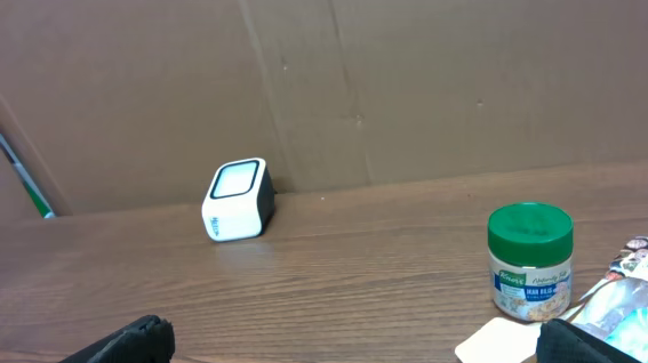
Projected onto the approach axis, the distance from the fingertips to the green cap comes to 193 millimetres.
From the hand's current position, the green cap is to the right.
